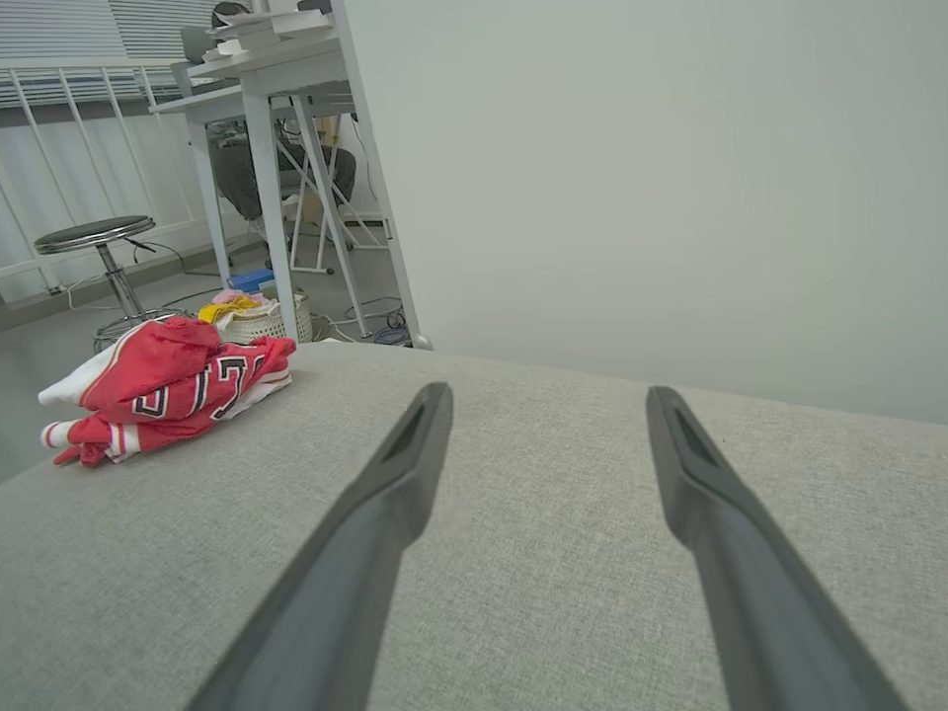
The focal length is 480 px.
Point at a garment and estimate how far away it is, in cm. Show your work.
Location: (169, 395)
Edge pixels: (146, 322), (183, 439)
Size in pixels = √((183 - 146)² + (439 - 322)²) = 123 px
Actual size ≈ 10.3 cm
Depth = focal length × actual size / size in pixels = 480 × 10.3 / 123 = 40.2 cm
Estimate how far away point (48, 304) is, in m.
2.325
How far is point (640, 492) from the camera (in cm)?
29.6
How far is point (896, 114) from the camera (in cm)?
43.3
